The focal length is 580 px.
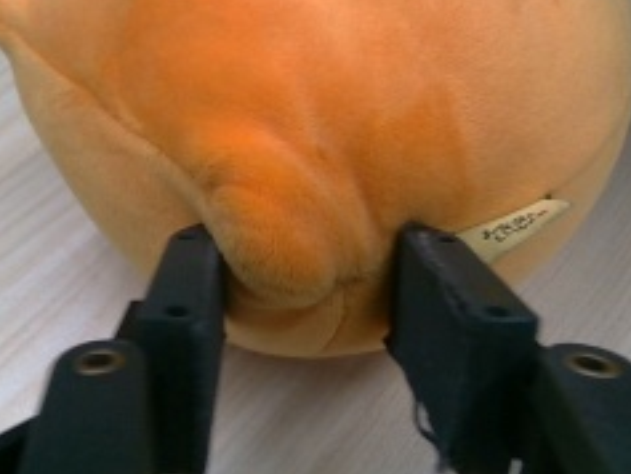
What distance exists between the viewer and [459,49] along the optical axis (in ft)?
0.30

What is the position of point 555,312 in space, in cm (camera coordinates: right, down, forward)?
(6.8, 2.2, 17.0)

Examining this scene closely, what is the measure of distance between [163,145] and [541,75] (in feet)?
0.20

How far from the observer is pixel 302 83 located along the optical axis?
102mm

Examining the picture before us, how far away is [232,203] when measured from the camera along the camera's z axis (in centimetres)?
8.7

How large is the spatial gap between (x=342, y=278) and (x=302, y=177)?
1.8 cm

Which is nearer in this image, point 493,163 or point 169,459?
point 169,459

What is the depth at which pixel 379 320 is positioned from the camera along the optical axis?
10.4 centimetres

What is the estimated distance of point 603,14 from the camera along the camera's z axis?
0.10 metres

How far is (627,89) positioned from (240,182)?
2.88 inches

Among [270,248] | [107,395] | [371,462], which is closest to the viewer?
[107,395]

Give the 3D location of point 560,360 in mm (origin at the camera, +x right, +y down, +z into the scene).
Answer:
(29, 15, 72)

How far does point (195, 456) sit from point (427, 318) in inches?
1.51

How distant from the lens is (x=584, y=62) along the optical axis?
0.10m

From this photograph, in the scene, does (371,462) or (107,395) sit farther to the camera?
(371,462)

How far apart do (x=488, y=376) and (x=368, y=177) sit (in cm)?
3.5

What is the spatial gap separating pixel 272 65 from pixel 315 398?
0.09 metres

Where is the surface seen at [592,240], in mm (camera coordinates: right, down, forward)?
(85, 1, 186)

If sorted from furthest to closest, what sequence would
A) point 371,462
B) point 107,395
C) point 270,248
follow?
point 371,462, point 270,248, point 107,395

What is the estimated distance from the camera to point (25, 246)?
0.17m

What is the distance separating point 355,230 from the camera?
0.307 feet

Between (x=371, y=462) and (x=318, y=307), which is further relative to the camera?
(x=371, y=462)

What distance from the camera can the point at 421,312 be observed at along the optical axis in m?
0.09
